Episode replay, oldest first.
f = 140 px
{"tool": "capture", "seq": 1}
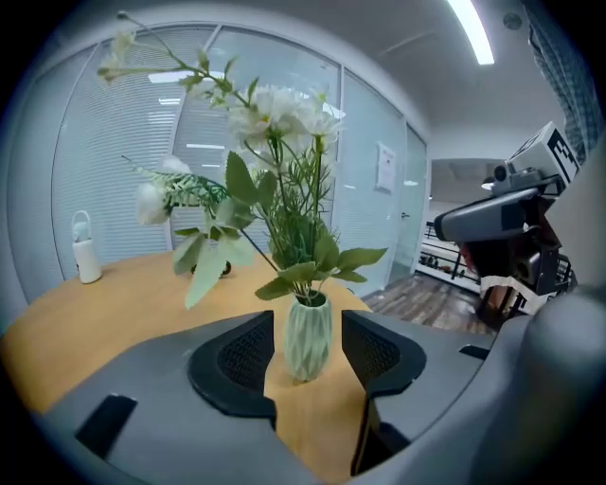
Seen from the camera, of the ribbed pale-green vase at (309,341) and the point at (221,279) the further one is the point at (221,279).
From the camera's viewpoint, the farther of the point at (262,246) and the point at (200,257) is the point at (262,246).
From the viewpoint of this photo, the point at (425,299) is 1.46 metres away.
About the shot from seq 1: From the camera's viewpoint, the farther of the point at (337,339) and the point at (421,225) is the point at (421,225).
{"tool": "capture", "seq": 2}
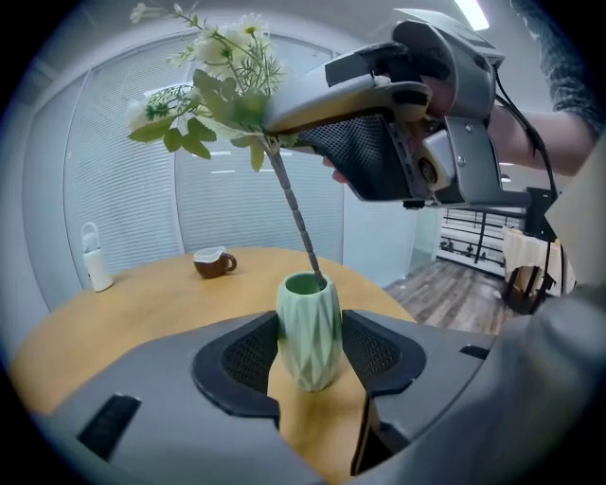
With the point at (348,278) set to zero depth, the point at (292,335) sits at -0.26 metres.
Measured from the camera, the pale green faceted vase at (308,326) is 0.07 metres away.
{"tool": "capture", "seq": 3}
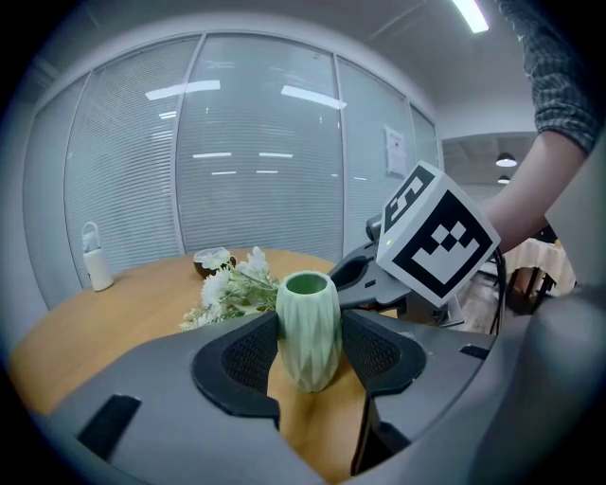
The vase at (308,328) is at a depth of 0.08 metres.
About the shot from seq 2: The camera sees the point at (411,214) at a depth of 1.45 metres.
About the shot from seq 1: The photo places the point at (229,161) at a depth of 0.09 metres.
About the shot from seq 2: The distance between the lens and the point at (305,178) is 0.88 metres.
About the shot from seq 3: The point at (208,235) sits 0.72 metres from the camera.
